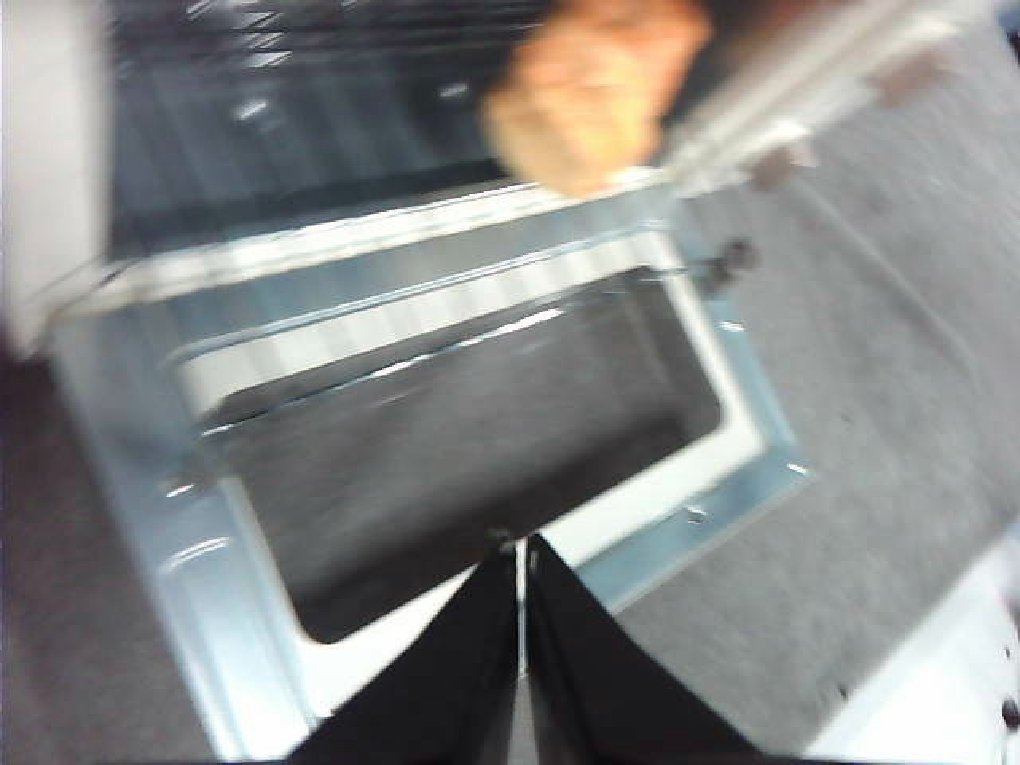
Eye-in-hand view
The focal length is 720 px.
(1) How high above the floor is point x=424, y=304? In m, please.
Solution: 0.033
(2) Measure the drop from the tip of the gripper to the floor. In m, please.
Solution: 0.176
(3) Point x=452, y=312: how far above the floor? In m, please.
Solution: 0.032
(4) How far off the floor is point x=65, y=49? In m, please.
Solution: 0.149
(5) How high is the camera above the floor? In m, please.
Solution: 0.285
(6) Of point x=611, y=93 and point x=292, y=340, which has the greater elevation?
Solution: point x=611, y=93
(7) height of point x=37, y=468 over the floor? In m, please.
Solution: 0.000
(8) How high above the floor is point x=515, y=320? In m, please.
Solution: 0.000
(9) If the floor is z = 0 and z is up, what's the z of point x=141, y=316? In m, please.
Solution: 0.038
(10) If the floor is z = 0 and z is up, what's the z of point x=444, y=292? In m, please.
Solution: 0.033
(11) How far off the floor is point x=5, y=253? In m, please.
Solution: 0.098
